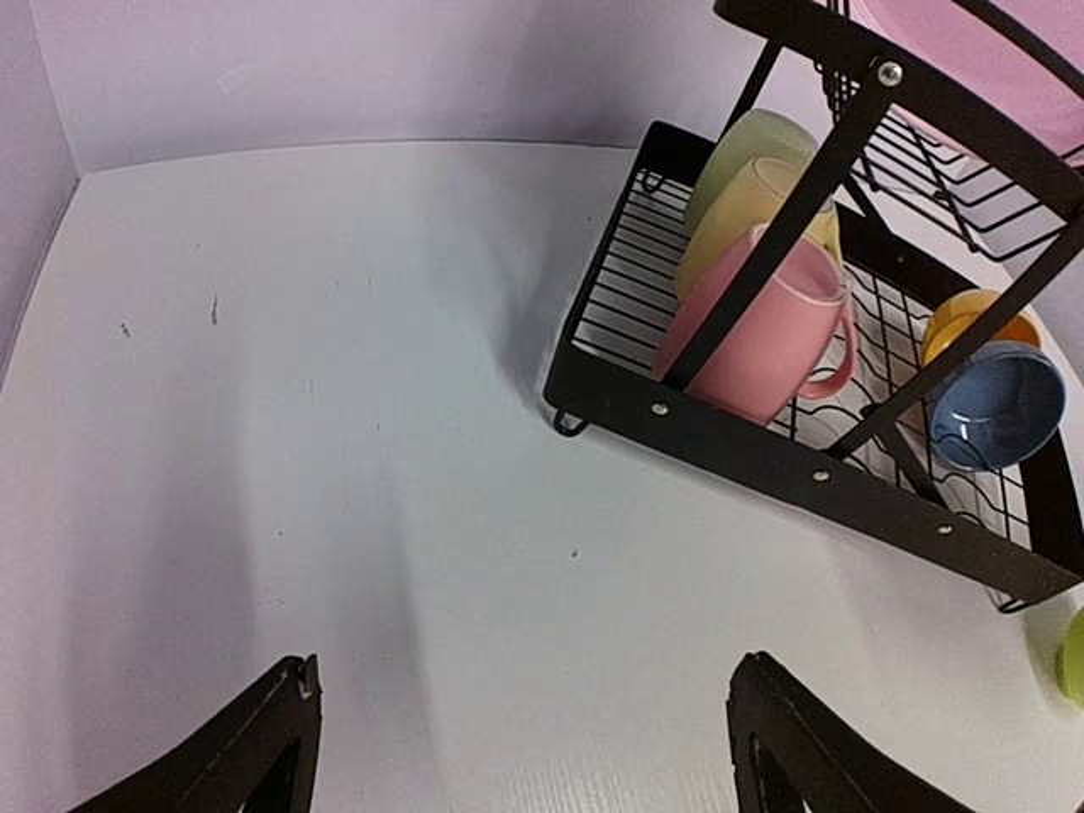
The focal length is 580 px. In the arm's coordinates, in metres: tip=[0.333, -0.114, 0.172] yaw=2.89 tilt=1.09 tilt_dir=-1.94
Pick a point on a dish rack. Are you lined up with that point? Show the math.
Dish rack: pixel (612, 334)
Where the gripper would land if it went straight down: (446, 733)
Error right in the image ≈ 0.089 m
Error up in the image ≈ 0.239 m
Image right, in the arm's axes = (cos(yaw), sin(yaw)) = (cos(2.89), sin(2.89)) = (-0.969, 0.249)
Image up, in the arm's axes = (-sin(yaw), cos(yaw)) = (-0.249, -0.969)
Move = error right · image right + error up · image up = 0.089 · (-0.969, 0.249) + 0.239 · (-0.249, -0.969) = (-0.146, -0.209) m
Target = tip + move = (0.333, -0.114) + (-0.146, -0.209) = (0.187, -0.323) m
Distance to move = √((-0.146)² + (-0.209)²) = 0.255 m
Lined up (within 0.02 m)? 0.255 ≥ 0.02, so no
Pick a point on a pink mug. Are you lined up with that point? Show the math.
Pink mug: pixel (763, 365)
Where the gripper would land if it went straight down: (446, 733)
Error right in the image ≈ 0.132 m
Error up in the image ≈ 0.156 m
Image right, in the arm's axes = (cos(yaw), sin(yaw)) = (cos(2.89), sin(2.89)) = (-0.969, 0.249)
Image up, in the arm's axes = (-sin(yaw), cos(yaw)) = (-0.249, -0.969)
Move = error right · image right + error up · image up = 0.132 · (-0.969, 0.249) + 0.156 · (-0.249, -0.969) = (-0.167, -0.118) m
Target = tip + move = (0.333, -0.114) + (-0.167, -0.118) = (0.166, -0.232) m
Distance to move = √((-0.167)² + (-0.118)²) = 0.204 m
Lined up (within 0.02 m)? 0.204 ≥ 0.02, so no
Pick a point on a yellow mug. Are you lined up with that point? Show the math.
Yellow mug: pixel (961, 309)
Where the gripper would land if it went straight down: (446, 733)
Error right in the image ≈ 0.362 m
Error up in the image ≈ 0.257 m
Image right, in the arm's axes = (cos(yaw), sin(yaw)) = (cos(2.89), sin(2.89)) = (-0.969, 0.249)
Image up, in the arm's axes = (-sin(yaw), cos(yaw)) = (-0.249, -0.969)
Move = error right · image right + error up · image up = 0.362 · (-0.969, 0.249) + 0.257 · (-0.249, -0.969) = (-0.415, -0.159) m
Target = tip + move = (0.333, -0.114) + (-0.415, -0.159) = (-0.082, -0.273) m
Distance to move = √((-0.415)² + (-0.159)²) = 0.444 m
Lined up (within 0.02 m)? 0.444 ≥ 0.02, so no
